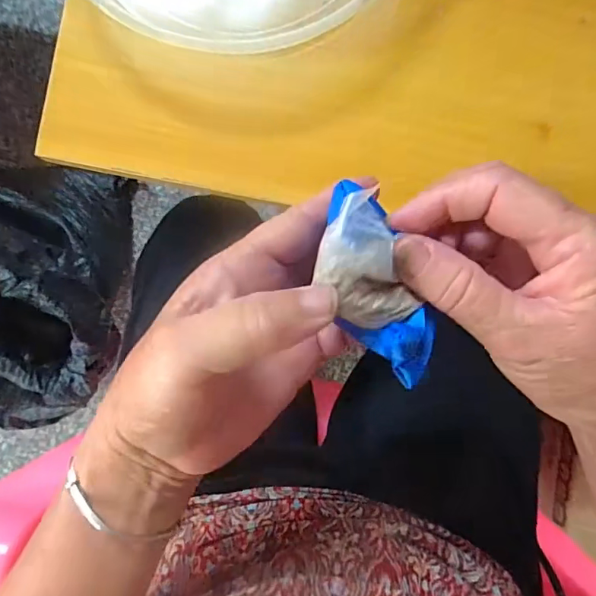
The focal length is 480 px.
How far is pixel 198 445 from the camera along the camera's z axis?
0.194 metres

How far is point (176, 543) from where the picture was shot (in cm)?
32.7

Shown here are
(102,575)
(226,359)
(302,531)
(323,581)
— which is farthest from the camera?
(302,531)

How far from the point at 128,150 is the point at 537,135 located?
0.255 metres

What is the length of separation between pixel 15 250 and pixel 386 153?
489 millimetres

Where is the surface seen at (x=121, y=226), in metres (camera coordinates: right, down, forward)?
(-0.291, -0.118, 0.786)

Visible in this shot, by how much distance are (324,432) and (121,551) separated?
28.6 centimetres

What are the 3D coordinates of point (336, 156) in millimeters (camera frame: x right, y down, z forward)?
(25, -91, 307)

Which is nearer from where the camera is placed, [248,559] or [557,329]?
[557,329]

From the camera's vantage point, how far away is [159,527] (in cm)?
21.4

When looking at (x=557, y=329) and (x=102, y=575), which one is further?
(x=102, y=575)

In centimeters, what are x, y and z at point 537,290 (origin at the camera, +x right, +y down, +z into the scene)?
(9.1, -0.3, 18.4)

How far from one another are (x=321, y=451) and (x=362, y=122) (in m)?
0.314

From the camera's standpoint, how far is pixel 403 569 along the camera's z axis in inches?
11.91

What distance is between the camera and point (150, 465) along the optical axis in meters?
0.198

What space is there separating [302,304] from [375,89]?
187 mm

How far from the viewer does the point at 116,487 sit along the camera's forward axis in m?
0.199

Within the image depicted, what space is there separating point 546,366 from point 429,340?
0.044 m

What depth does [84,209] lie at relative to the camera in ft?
2.445

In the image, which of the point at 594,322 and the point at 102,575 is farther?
the point at 102,575

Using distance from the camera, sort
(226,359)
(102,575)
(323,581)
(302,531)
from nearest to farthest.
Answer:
(226,359), (102,575), (323,581), (302,531)

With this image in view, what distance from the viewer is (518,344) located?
0.178 metres

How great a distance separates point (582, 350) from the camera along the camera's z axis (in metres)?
0.171
